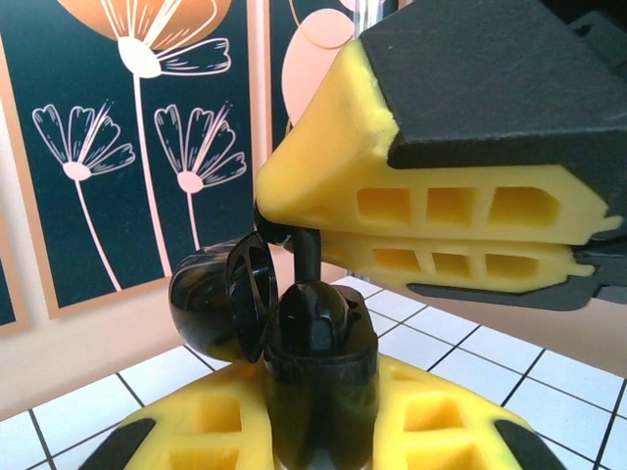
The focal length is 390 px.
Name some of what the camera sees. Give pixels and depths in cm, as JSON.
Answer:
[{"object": "black earbud", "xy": [315, 313], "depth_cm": 6.9}, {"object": "charging case", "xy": [323, 392], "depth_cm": 6.7}]

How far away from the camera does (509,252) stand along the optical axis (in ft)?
0.251

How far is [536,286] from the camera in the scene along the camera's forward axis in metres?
0.083

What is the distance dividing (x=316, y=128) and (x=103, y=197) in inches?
19.11

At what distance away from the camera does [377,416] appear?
6.9 centimetres

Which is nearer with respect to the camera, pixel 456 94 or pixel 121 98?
pixel 456 94

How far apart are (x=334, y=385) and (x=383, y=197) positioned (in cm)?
3.6

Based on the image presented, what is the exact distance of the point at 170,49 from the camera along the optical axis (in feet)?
1.668

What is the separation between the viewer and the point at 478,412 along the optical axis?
66 millimetres

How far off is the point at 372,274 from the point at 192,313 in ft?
0.152

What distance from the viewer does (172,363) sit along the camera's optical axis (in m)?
0.553

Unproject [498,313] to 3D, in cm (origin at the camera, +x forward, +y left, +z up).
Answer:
(69.2, -33.5, -13.8)

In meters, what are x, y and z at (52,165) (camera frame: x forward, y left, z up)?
(0.440, 0.297, 0.082)

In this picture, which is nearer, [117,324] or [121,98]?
[121,98]

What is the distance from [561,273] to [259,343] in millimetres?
63

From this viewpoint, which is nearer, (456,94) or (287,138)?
(456,94)

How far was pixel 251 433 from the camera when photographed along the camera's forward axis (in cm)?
6.2

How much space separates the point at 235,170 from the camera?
62.2 centimetres
